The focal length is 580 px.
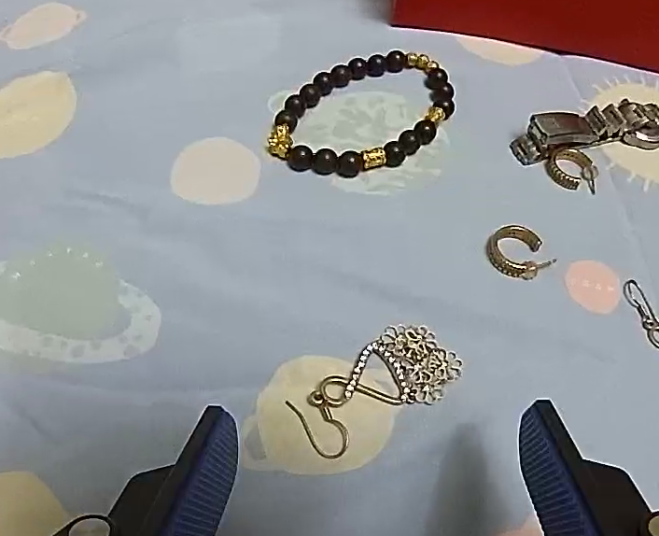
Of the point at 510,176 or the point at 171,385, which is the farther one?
the point at 510,176

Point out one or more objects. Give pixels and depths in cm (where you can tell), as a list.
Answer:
- silver drop earring [387,380]: 14.9 cm
- hoop earring [569,175]

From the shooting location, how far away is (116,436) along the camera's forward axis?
0.449 feet

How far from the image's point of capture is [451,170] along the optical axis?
0.189 meters

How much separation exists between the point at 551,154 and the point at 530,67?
5.2cm

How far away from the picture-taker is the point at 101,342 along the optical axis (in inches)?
5.92

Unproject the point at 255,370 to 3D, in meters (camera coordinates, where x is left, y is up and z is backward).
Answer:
(0.020, -0.027, -0.149)

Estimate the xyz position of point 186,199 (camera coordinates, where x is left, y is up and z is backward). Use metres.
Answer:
(0.045, 0.021, -0.177)

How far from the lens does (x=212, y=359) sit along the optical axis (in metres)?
0.150

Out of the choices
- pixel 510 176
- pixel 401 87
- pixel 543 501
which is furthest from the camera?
pixel 401 87

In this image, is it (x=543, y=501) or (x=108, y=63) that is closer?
(x=543, y=501)

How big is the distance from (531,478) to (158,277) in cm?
11.3

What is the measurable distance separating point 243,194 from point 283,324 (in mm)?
46

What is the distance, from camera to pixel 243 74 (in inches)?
8.24

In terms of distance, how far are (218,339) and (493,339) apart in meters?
0.076

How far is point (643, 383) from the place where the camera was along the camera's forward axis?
0.493 feet

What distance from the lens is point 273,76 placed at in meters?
0.209

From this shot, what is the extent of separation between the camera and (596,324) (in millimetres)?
160
